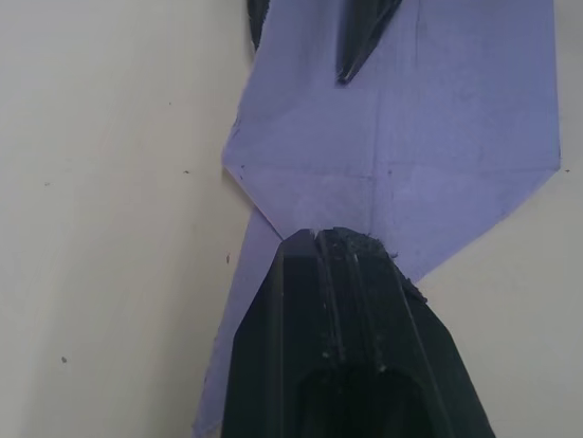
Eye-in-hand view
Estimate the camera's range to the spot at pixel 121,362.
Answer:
Close to 100 mm.
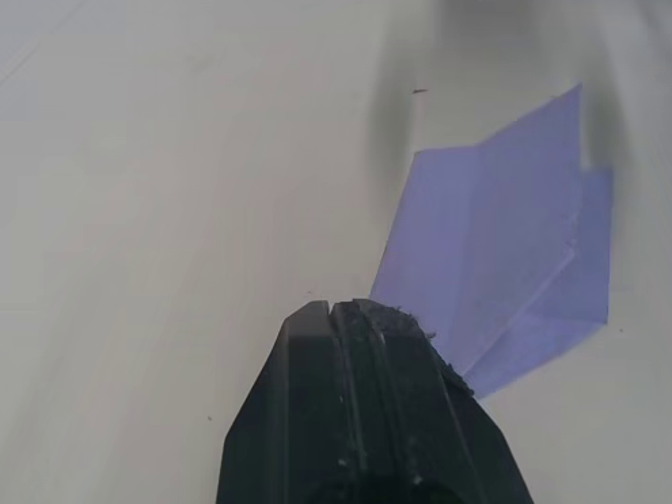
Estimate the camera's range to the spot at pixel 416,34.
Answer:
Close to 302 mm.
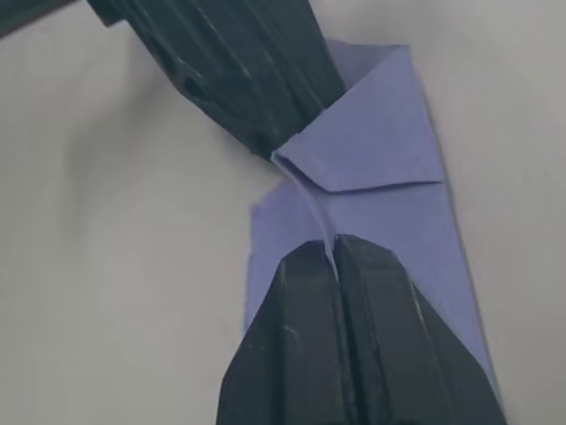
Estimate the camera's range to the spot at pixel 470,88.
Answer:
Close to 128 mm.
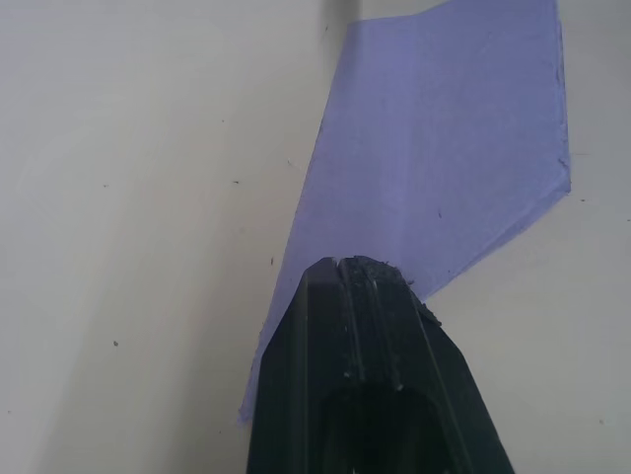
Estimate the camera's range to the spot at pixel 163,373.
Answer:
Close to 98 mm.
